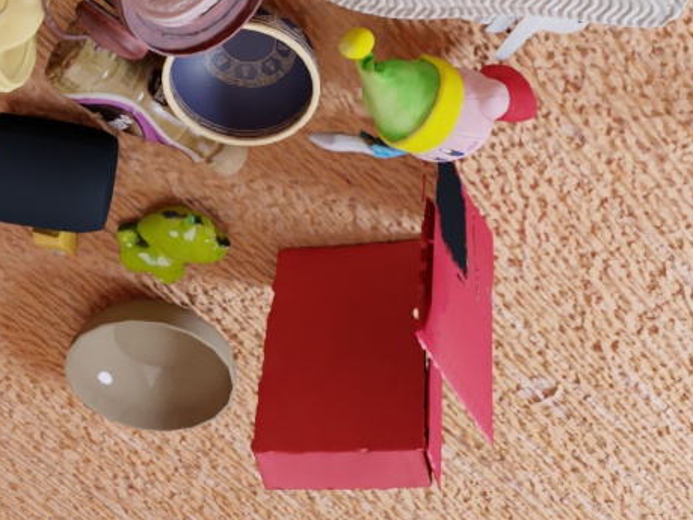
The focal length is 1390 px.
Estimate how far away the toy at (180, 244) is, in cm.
115.2
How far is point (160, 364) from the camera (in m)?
1.207
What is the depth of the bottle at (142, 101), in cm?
104.3
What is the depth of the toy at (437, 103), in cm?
98.2
